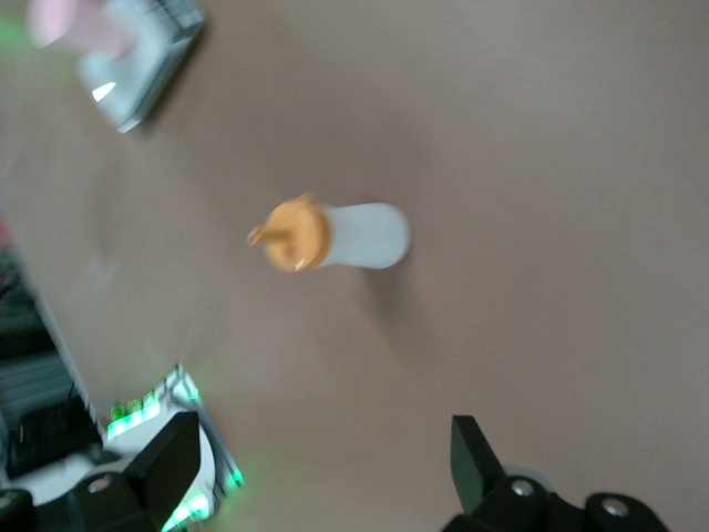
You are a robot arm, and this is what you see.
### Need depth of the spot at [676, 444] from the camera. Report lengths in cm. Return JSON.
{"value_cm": 35.1}

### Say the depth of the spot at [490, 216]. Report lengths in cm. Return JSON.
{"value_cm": 40.7}

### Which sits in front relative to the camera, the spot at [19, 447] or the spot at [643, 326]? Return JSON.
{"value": "spot at [643, 326]"}

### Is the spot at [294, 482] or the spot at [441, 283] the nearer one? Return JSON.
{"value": "spot at [441, 283]"}

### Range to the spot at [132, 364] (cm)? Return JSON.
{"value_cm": 69.4}

